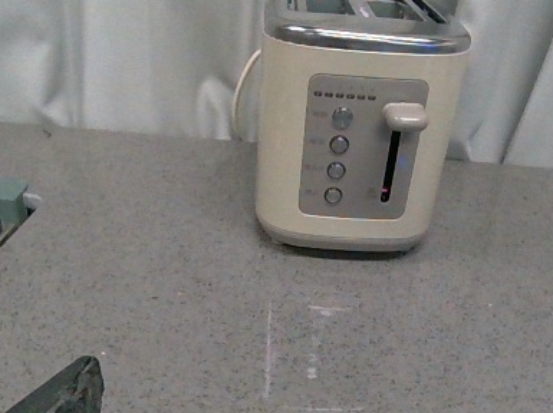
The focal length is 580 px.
fingertip distance (the cream toaster at pixel (x=361, y=121)) ... 13.6 in
